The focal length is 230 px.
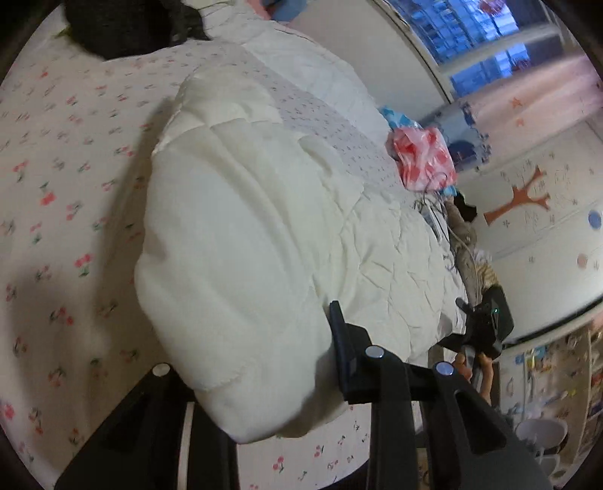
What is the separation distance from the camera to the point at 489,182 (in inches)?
51.46

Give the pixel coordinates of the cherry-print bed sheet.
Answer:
[56,188]

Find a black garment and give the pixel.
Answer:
[127,22]

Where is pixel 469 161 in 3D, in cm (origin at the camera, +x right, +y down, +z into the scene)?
(114.2, -61.2, 118.6)

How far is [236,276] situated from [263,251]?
0.048 feet

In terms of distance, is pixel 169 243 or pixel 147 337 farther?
pixel 147 337

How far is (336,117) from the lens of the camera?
59.5cm

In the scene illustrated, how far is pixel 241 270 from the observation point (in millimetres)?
70

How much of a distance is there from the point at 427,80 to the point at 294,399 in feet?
4.648

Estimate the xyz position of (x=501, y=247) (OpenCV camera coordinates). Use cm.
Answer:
(138.8, -3.1, 116.9)

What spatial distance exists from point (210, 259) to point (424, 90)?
1408mm

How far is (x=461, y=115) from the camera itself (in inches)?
35.81

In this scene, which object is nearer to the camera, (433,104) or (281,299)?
(281,299)

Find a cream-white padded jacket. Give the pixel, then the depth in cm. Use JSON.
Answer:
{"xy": [241, 241], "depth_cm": 7.4}

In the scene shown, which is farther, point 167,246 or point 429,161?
point 429,161

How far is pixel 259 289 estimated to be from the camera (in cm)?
7.2

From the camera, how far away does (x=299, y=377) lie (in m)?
0.073

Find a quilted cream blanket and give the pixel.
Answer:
(396, 256)

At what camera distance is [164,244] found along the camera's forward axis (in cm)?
6.1

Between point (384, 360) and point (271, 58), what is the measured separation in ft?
2.375

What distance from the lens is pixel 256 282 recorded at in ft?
0.237
